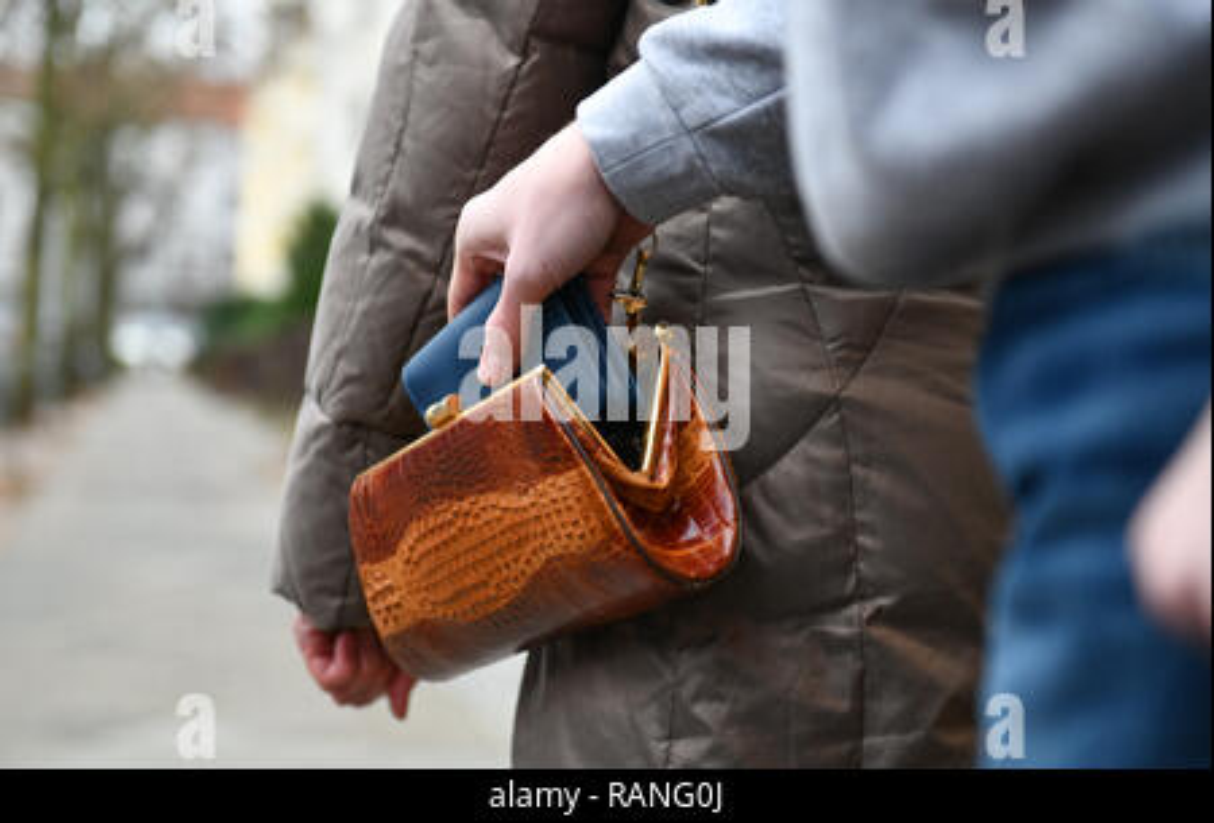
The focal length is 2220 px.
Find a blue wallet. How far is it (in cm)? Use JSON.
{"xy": [543, 349], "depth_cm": 116.3}
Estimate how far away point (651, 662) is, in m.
1.20
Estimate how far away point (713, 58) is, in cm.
105.3
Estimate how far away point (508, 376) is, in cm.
116.0
